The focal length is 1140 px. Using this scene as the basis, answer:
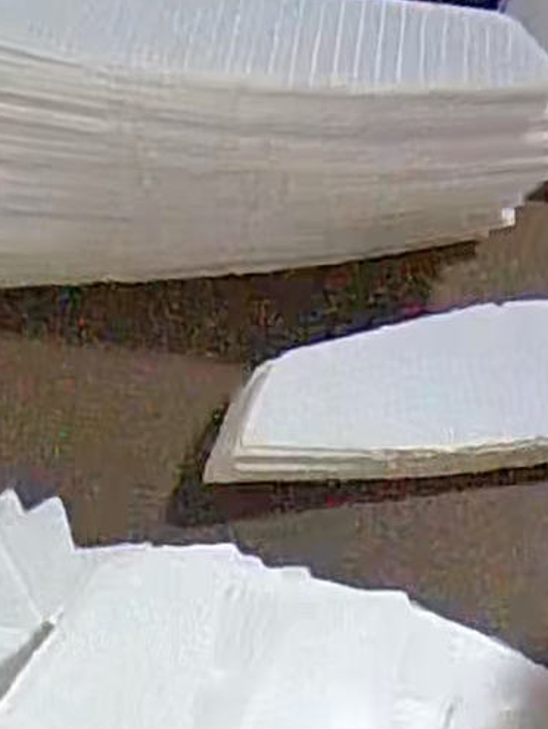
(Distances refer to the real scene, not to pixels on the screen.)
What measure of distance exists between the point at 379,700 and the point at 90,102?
7.71 inches

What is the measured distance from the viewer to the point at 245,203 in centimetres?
37.2

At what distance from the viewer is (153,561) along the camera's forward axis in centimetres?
31.6

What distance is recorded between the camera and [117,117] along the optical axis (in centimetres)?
35.3

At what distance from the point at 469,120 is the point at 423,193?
36 mm

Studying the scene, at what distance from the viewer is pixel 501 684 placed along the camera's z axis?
1.025ft

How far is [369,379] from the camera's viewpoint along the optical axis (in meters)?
0.369

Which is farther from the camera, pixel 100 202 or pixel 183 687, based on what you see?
pixel 100 202

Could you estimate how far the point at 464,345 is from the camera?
37.6 cm

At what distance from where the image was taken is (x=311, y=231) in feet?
1.263

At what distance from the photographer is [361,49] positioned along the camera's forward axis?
33.9 cm

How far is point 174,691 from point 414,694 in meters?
0.065

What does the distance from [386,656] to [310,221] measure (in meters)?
0.145

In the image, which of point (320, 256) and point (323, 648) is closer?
point (323, 648)

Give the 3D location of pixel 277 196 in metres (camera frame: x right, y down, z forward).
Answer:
(0.001, -0.054, 0.369)

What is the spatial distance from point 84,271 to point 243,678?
0.158 metres

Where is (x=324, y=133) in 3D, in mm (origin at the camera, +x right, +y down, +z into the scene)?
(15, -70, 348)

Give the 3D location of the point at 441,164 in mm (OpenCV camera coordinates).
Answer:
(51, -62, 357)

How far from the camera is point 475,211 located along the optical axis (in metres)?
0.388

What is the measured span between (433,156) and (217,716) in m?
0.178
